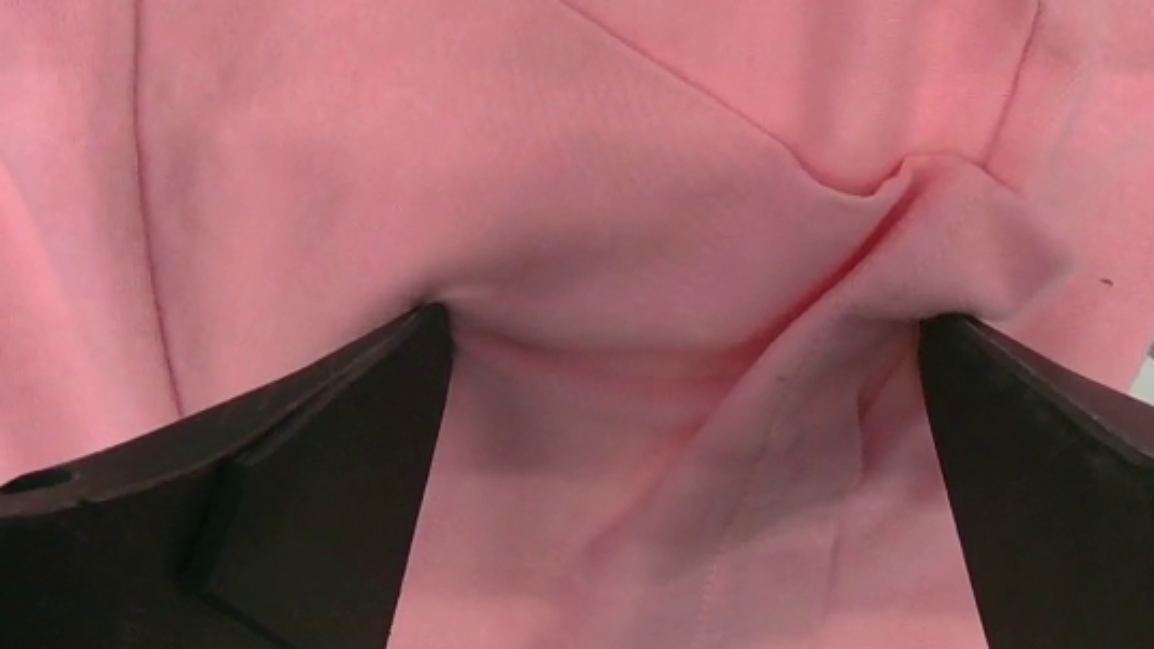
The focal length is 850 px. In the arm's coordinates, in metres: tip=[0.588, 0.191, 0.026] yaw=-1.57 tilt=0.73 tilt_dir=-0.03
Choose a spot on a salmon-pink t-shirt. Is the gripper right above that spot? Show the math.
Salmon-pink t-shirt: pixel (703, 52)
Spot straight below the gripper: (682, 319)
Error right in the image ≈ 0.004 m
Error up in the image ≈ 0.046 m
Image right, in the arm's axes = (cos(yaw), sin(yaw)) = (cos(-1.57), sin(-1.57)) = (0.001, -1.000)
Image up, in the arm's axes = (-sin(yaw), cos(yaw)) = (1.000, 0.001)
Move = error right × image right + error up × image up = 0.004 × (0.001, -1.000) + 0.046 × (1.000, 0.001) = (0.046, -0.004) m
Goal = tip + move = (0.588, 0.191) + (0.046, -0.004) = (0.634, 0.187) m
Distance to move = √(0.046² + (-0.004)²) = 0.046 m
Lined up (within 0.02 m)? 0.046 ≥ 0.02, so no
